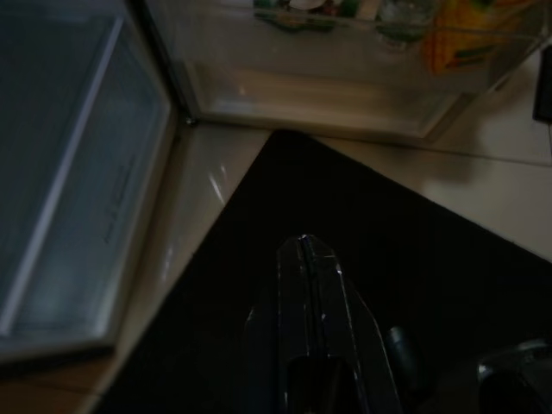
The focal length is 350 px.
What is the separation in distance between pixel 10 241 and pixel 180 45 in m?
0.316

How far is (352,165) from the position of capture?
722 millimetres

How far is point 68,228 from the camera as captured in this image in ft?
1.455

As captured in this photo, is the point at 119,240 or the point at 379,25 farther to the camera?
the point at 119,240

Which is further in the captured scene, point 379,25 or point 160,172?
point 160,172

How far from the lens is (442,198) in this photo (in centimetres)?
70.5

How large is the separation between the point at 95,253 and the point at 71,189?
12.9 cm

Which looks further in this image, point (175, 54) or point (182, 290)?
point (182, 290)

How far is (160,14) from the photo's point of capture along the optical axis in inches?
16.61

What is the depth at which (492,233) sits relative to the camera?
67.8cm

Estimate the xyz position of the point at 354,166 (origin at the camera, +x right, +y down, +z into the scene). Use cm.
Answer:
(16.2, -8.8, 72.2)

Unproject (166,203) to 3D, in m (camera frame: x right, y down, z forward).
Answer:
(-0.219, -0.008, 0.685)

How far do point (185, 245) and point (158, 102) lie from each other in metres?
0.273

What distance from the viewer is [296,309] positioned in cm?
7.3

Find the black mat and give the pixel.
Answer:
(362, 259)

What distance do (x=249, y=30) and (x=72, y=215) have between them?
33.3cm

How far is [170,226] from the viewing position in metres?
0.672

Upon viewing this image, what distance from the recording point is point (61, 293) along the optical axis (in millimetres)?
466
